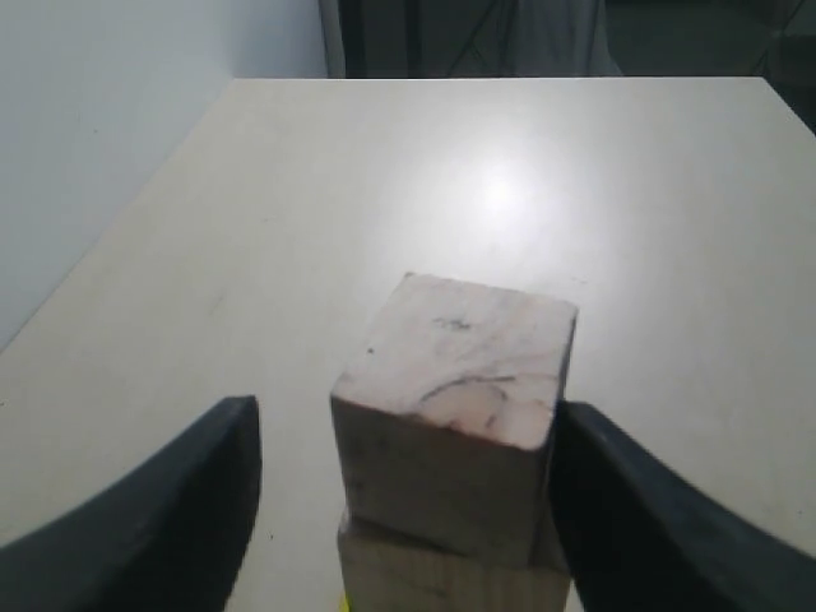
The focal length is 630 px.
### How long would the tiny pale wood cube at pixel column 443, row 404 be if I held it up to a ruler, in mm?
53

